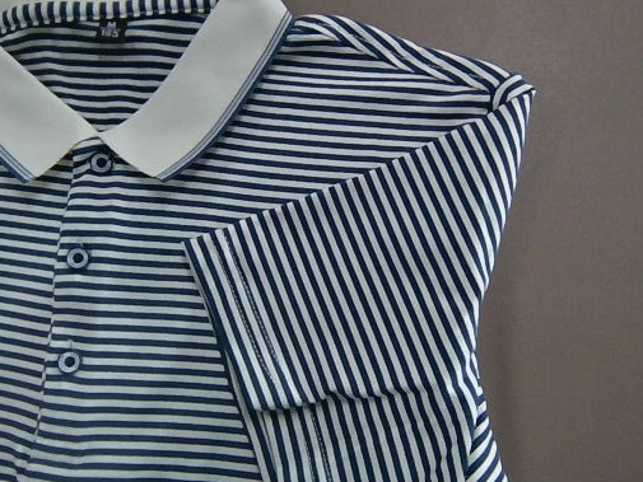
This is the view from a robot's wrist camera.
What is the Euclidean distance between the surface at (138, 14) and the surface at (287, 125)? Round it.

about 0.10 m

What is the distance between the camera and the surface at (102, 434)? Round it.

about 0.27 m

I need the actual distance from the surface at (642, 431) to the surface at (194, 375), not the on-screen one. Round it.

about 0.21 m

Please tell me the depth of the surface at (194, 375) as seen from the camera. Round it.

about 0.28 m

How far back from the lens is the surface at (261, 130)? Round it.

about 0.30 m

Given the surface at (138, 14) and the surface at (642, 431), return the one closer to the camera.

the surface at (642, 431)

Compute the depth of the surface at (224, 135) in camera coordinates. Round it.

about 0.30 m

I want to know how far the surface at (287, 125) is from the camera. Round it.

about 0.30 m

